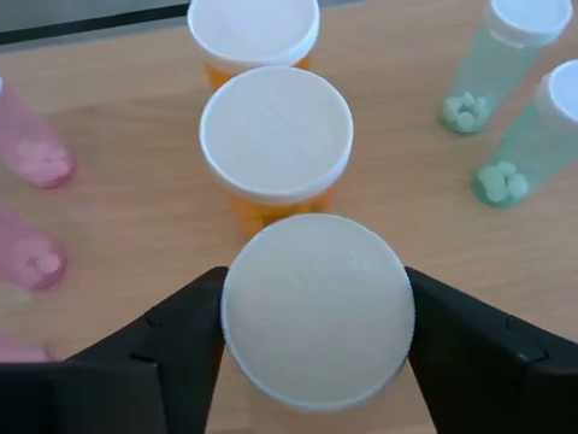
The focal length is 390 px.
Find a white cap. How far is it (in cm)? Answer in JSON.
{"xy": [319, 297], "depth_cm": 9.2}
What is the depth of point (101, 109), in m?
0.21
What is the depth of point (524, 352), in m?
0.06
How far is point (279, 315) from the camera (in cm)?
9.1
